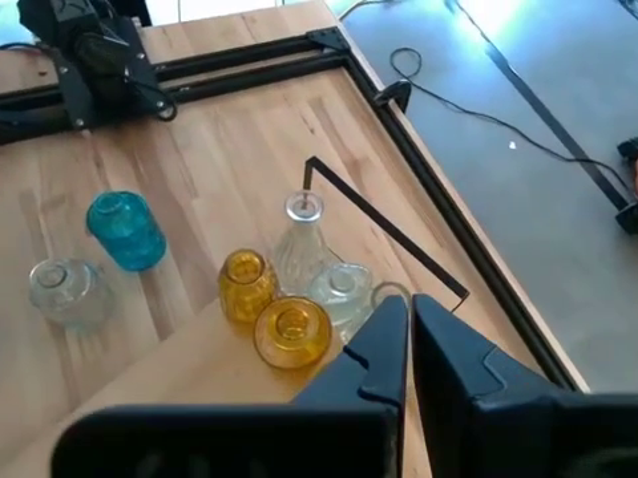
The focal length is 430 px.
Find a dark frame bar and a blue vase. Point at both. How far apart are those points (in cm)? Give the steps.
Dark frame bar: pixel (322, 41), depth ≈ 75.2 cm
Blue vase: pixel (124, 227), depth ≈ 46.0 cm
Gap across the image ≈ 38.0 cm
Depth gap = 75.2 - 46.0 = 29.2 cm
Total distance = sqrt(gap across the image^2 + depth gap^2) = sqrt(38.0^2 + 29.2^2) = 47.9 cm
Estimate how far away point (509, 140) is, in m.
1.955
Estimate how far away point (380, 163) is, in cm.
66.6
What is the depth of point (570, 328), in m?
1.550
